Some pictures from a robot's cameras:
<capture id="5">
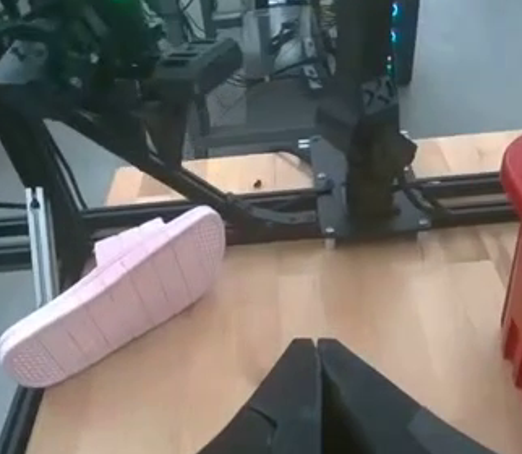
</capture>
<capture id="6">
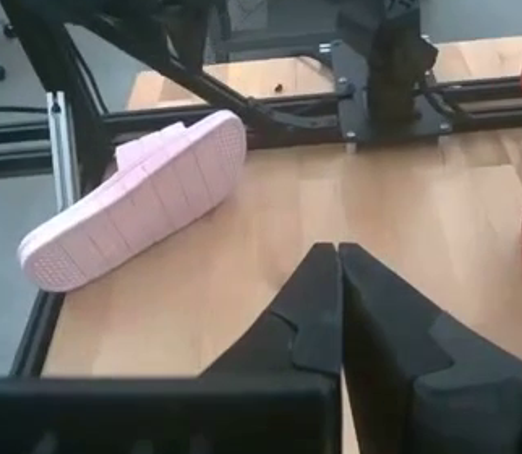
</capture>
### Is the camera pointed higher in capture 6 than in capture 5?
No.

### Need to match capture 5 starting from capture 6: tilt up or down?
Up.

